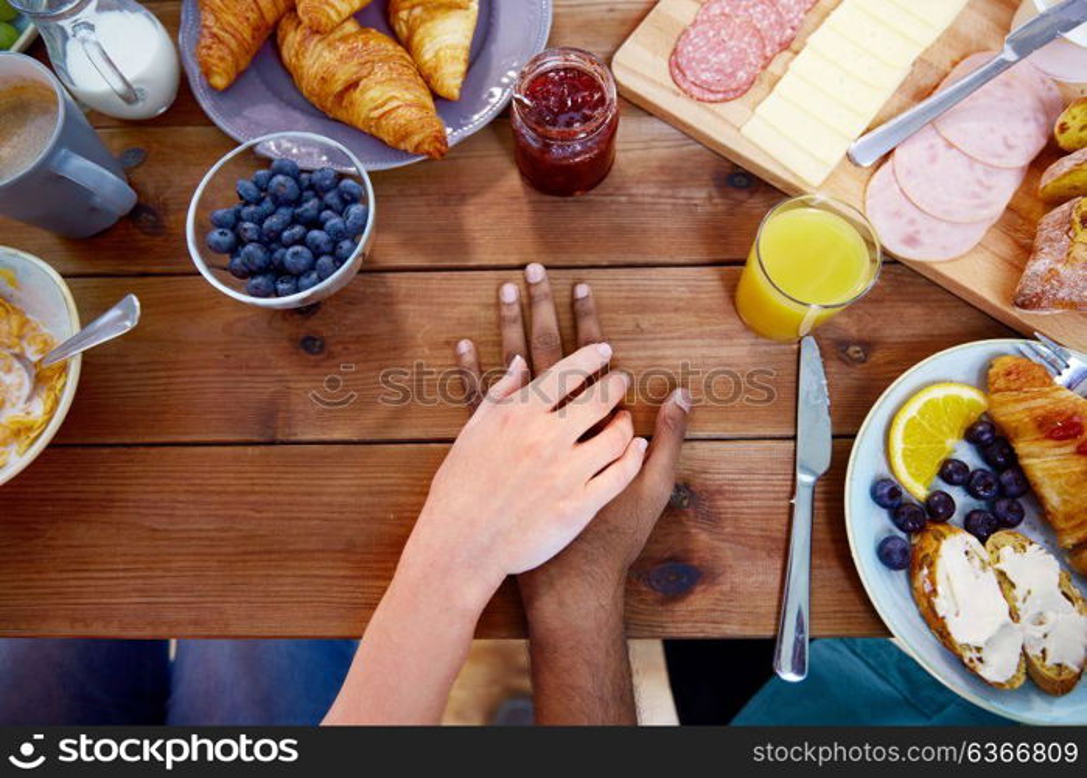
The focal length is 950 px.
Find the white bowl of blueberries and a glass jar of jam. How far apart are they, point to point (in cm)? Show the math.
White bowl of blueberries: at (282, 220), depth ≈ 52.3 cm
Glass jar of jam: at (565, 122), depth ≈ 54.5 cm
Offset in the image plane ≈ 16.7 cm
Depth offset = 54.5 - 52.3 = 2.2 cm
Distance = √(offset in the image plane² + depth offset²) = √(16.7² + 2.2²) = 16.8 cm
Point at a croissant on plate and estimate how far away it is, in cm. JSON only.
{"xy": [364, 83], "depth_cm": 55.8}
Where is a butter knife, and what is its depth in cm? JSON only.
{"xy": [803, 512], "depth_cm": 53.1}
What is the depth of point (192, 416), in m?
0.572
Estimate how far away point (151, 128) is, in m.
0.611
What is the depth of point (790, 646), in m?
0.520
